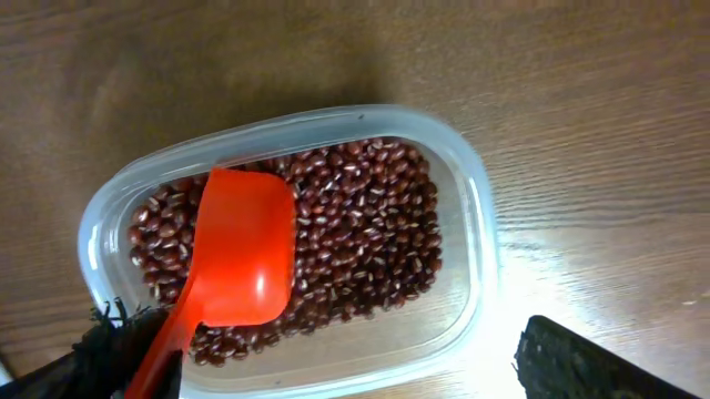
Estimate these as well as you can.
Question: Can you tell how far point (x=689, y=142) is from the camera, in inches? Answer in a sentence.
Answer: The camera is separated from point (x=689, y=142) by 8.0 in.

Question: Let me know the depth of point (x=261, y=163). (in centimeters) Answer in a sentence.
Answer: The range from the camera to point (x=261, y=163) is 15.4 cm.

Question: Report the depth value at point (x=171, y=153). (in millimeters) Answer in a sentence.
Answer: From the viewpoint of this photo, point (x=171, y=153) is 130 mm away.

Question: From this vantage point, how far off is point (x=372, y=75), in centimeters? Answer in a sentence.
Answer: The camera is separated from point (x=372, y=75) by 19.0 cm.

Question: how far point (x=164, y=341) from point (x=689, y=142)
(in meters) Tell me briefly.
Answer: Straight-line distance, point (x=164, y=341) to point (x=689, y=142): 0.273 m.

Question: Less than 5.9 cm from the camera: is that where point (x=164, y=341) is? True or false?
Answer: false

